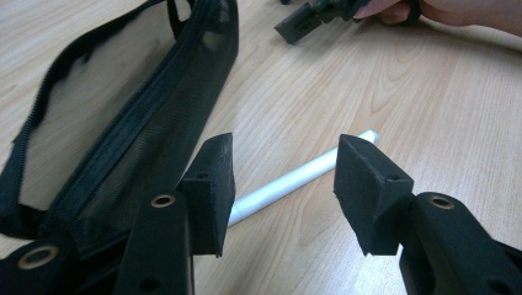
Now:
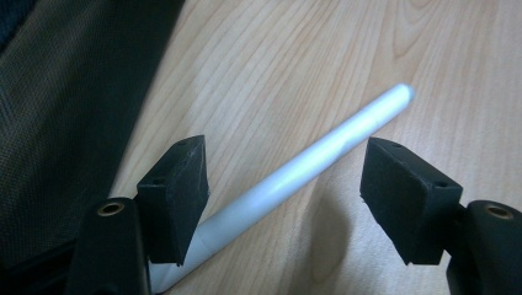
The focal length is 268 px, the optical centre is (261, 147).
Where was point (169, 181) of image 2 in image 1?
on the gripper
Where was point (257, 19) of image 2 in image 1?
[281, 78]
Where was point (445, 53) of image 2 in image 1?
[406, 113]
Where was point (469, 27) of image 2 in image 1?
[426, 97]
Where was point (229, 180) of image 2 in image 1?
[254, 179]
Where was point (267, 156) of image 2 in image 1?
[279, 167]
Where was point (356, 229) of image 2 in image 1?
[331, 217]
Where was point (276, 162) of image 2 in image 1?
[284, 171]
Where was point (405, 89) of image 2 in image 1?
[373, 133]
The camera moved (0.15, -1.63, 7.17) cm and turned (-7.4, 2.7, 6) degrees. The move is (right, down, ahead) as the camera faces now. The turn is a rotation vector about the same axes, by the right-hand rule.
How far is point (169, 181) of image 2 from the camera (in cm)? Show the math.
Same point in image 1: it moves with the camera, so can't triangulate
Estimated depth ≈ 6.8 cm
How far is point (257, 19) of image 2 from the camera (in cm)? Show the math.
Same point in image 1: (281, 78)
Lens distortion: small
Corrected for the turn = (281, 78) rotated by (7.4, -2.7, -6) degrees = (259, 39)
Parallax in y = 39 - 19 = 20 px
Pixels from centre = 39 - 147 = -108 px
Depth = (focal length × move down - pixels from centre × move ahead) / parallax = (268 × (-1.63) - (-108) × 7.17) / 20 = (-436.84 - (-774.36)) / 20 = 337.52 / 20 = 16.9 cm
